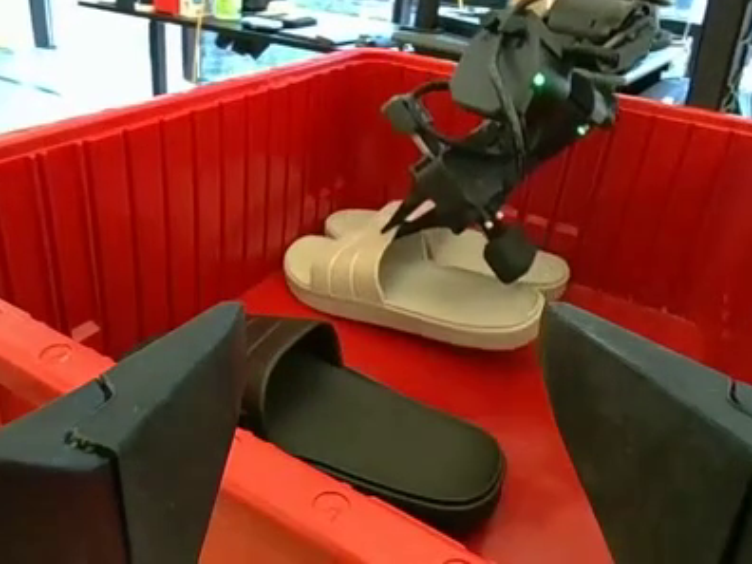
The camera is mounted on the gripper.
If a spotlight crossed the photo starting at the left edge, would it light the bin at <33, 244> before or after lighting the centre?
before
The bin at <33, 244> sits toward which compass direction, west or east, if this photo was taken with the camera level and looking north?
west
